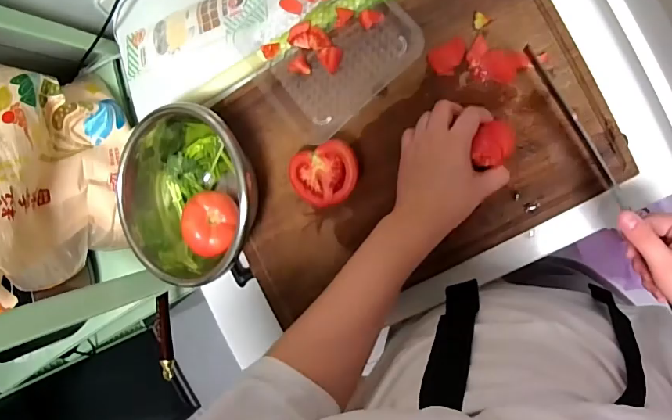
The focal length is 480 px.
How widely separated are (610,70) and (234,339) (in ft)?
1.791

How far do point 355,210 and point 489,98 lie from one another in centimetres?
18.5

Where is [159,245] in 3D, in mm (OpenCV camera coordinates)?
(-240, 45, 615)

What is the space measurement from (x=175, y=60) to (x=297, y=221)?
0.904 feet

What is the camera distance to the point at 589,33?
0.437 meters

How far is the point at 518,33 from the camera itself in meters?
0.451

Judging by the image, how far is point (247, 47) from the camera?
1.775 ft

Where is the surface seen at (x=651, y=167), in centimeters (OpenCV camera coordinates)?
(32.6, -4.6, 42.4)

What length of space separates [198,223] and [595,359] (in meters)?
0.412

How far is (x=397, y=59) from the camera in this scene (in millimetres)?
495

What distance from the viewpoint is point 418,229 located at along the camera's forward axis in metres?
0.399

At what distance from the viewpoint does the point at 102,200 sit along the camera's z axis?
22.79 inches

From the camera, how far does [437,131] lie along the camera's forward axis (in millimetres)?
422

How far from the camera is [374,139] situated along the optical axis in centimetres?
50.8

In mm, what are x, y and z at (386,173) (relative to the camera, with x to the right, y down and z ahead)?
(53, -38, 509)

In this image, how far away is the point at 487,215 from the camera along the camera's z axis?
476 millimetres
